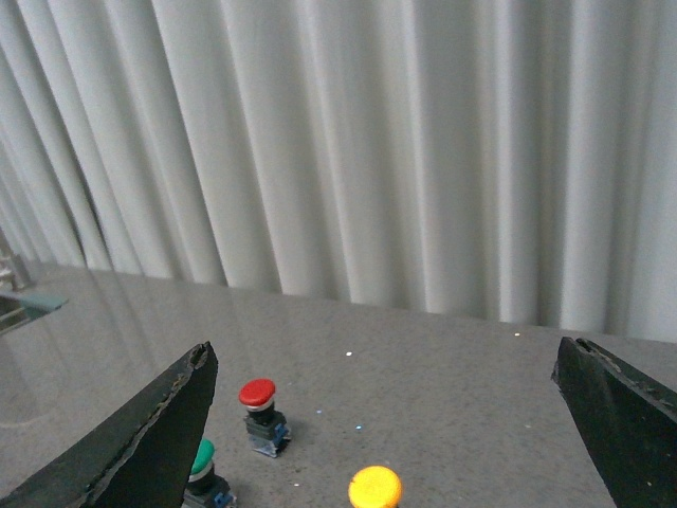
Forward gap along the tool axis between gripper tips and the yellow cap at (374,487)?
4.1 in forward.

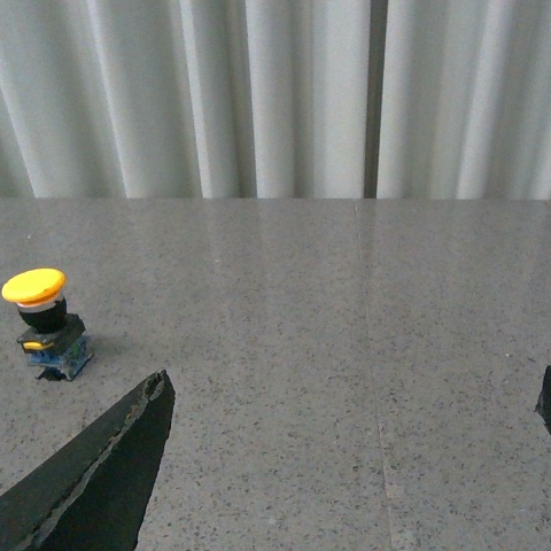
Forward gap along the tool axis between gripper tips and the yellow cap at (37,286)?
7.3 in forward.

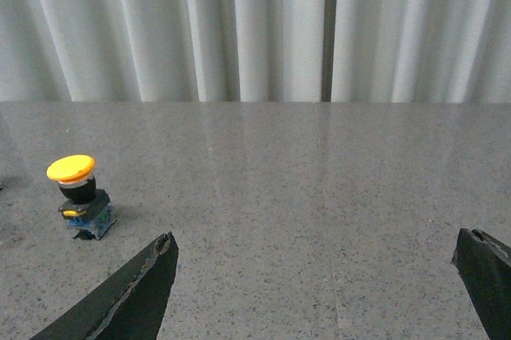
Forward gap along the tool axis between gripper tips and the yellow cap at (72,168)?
7.2 in forward.

